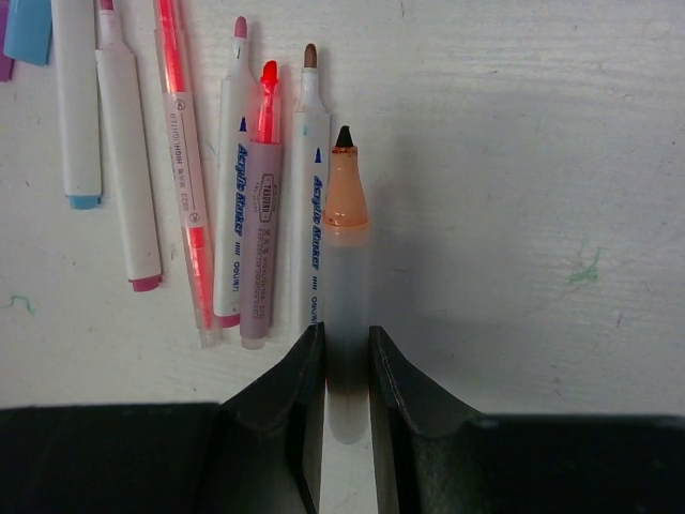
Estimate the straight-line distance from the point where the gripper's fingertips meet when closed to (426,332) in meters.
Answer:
0.03

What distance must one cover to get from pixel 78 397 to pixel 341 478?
0.496 ft

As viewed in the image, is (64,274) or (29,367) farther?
(29,367)

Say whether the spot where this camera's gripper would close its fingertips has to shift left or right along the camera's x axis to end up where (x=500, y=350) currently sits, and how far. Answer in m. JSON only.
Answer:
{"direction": "right", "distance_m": 0.054}

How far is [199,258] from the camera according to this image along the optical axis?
166 millimetres

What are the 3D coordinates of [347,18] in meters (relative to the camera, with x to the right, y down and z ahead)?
(-0.001, -0.075, 0.129)

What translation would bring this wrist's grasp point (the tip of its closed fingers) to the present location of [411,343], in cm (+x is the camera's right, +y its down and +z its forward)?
(2.4, 1.2, 0.7)

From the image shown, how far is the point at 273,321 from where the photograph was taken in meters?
0.17

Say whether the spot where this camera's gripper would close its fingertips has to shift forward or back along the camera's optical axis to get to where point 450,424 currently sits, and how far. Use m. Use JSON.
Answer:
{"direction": "back", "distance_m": 0.083}

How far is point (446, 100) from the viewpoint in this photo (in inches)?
5.03

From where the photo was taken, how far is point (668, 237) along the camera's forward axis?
12.2cm

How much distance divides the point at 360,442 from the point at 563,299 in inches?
3.97

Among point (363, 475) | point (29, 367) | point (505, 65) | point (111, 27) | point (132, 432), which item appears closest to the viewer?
point (132, 432)

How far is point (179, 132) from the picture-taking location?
0.501ft

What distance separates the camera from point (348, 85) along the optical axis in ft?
0.44

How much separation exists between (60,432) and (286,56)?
13.2cm

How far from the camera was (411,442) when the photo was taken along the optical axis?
0.04 metres

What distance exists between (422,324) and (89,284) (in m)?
0.16

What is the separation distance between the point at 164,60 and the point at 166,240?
69mm

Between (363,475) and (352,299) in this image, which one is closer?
(352,299)

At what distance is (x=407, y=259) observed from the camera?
14.7 cm

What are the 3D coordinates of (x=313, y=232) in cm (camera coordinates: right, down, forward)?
(-1.3, -1.1, 14.5)

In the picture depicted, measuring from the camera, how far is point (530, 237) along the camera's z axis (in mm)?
133

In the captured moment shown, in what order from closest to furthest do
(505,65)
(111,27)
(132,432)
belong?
(132,432) → (505,65) → (111,27)

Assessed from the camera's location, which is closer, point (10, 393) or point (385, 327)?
point (385, 327)

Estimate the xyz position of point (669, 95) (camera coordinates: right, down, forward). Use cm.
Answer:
(8.5, -4.5, 11.1)

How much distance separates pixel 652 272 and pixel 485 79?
77 millimetres
